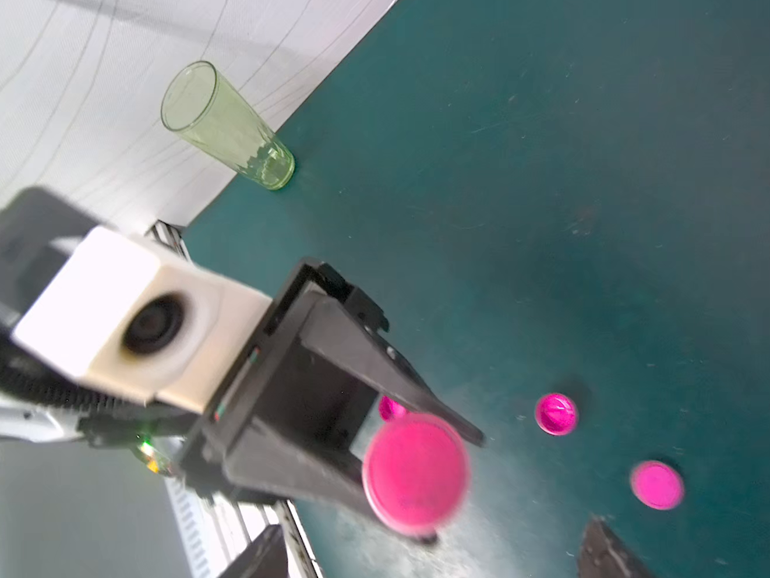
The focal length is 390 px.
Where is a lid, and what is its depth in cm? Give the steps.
Position in the image: (416, 472)
Endpoints: (367, 450), (464, 498)
Size in pixels = √((464 - 367)² + (498 - 450)²) = 108 px
Physical size ≈ 3.2 cm
Depth = focal length × physical size / size in pixels = 390 × 3.2 / 108 = 11.6 cm
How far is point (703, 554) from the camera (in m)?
0.30
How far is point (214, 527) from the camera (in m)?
0.46
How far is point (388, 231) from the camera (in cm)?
47.4
